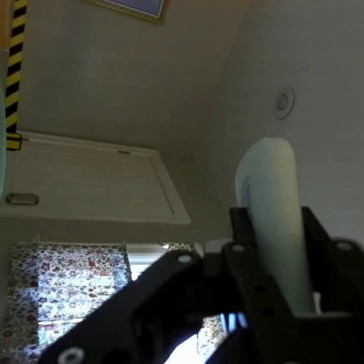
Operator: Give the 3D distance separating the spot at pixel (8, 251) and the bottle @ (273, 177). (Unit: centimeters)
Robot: Roughly 209.5 cm.
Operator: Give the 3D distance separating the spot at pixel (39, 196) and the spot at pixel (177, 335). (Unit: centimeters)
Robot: Roughly 248.7 cm.
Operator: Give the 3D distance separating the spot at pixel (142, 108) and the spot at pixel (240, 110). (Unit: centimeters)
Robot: Roughly 84.6 cm.
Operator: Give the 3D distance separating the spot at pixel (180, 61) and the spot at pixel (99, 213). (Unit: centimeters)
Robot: Roughly 147.5 cm.
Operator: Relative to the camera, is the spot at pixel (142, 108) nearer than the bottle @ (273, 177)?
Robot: no
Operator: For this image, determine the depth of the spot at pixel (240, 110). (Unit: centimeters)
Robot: Roughly 306.2 cm from the viewpoint.
